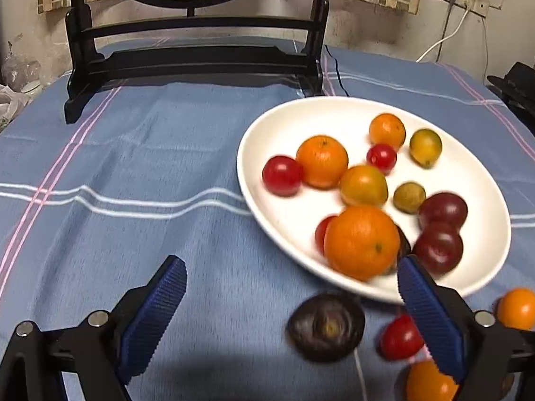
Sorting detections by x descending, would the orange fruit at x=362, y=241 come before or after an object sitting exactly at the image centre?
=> Before
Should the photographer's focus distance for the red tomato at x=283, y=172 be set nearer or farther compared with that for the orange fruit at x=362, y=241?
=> Farther
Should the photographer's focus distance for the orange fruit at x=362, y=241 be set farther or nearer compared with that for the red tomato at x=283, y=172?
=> Nearer
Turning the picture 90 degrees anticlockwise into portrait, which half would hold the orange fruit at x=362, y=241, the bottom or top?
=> Top
